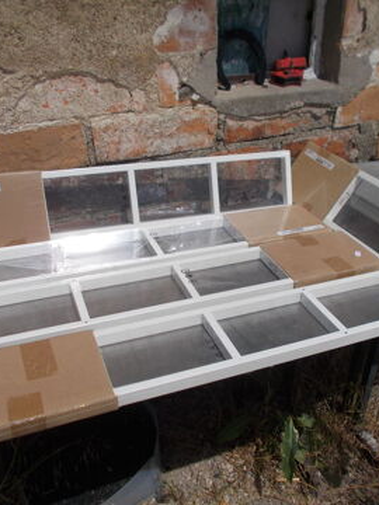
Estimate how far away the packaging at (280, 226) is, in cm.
153.2
